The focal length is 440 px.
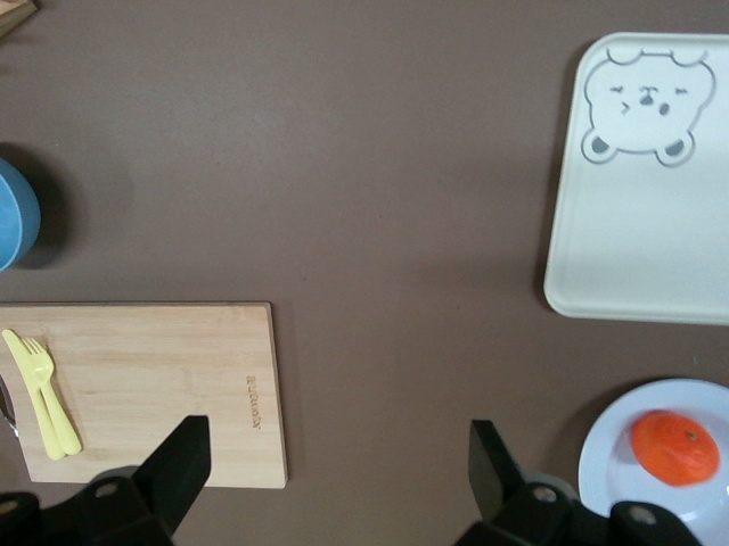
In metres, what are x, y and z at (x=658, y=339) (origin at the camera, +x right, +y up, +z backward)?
(0.314, -0.067, -0.473)

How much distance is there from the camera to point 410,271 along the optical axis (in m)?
0.465

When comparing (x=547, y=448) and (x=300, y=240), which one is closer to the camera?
(x=300, y=240)

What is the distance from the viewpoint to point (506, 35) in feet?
1.303

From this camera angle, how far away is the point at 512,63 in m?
0.403

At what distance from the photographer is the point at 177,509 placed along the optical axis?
125mm

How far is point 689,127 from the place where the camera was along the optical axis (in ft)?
1.341

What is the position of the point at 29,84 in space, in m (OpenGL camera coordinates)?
(-0.334, 0.191, -0.432)

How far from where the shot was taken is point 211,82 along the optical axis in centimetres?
42.2

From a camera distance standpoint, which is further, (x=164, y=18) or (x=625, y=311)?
(x=625, y=311)

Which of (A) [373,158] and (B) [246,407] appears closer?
(A) [373,158]

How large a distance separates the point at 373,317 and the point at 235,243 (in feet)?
0.547

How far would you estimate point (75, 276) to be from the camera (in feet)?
1.598

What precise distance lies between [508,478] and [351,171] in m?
0.364

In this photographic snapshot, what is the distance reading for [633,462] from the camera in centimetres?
50.3

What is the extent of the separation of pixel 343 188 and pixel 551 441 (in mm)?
379

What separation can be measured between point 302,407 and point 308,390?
0.96 inches

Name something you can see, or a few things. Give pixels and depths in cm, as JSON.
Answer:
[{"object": "wooden board", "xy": [148, 375], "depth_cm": 50.4}]
